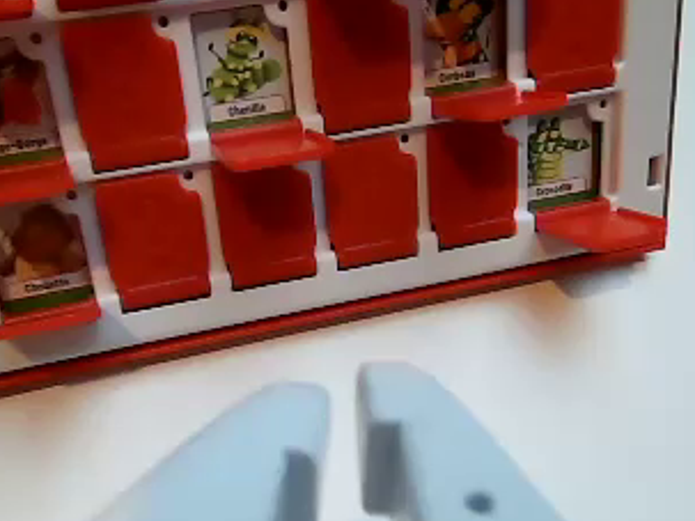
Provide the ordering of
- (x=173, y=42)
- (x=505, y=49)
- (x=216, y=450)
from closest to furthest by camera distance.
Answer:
1. (x=216, y=450)
2. (x=173, y=42)
3. (x=505, y=49)

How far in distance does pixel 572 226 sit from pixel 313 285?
0.08 metres

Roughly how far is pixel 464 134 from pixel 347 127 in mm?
35

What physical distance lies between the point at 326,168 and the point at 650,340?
11.6 centimetres

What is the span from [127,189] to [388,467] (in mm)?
134

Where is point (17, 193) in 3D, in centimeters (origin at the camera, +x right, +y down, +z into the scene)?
(-7.6, -1.6, 17.9)

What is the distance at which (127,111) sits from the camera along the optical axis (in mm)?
200

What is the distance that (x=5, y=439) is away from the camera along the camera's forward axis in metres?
0.21

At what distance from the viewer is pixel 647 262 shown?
0.889 ft

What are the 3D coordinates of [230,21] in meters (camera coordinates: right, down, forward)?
(-0.030, -0.061, 0.207)

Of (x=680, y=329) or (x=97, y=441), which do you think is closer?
(x=97, y=441)

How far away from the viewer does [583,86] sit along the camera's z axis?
0.24 m

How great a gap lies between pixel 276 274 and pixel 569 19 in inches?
4.28

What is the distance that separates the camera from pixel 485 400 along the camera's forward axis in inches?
9.35

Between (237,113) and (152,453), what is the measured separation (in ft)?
0.32

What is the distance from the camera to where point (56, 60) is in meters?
0.19

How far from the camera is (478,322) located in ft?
0.82

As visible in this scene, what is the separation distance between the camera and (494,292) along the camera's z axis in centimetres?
25.8

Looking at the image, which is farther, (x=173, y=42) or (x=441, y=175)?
(x=441, y=175)

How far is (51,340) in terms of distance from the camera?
209mm

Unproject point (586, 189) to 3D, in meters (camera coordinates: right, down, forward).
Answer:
(0.073, -0.022, 0.256)

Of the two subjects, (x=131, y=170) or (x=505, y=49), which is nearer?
(x=131, y=170)

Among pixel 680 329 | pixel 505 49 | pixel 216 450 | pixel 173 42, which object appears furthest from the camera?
pixel 680 329
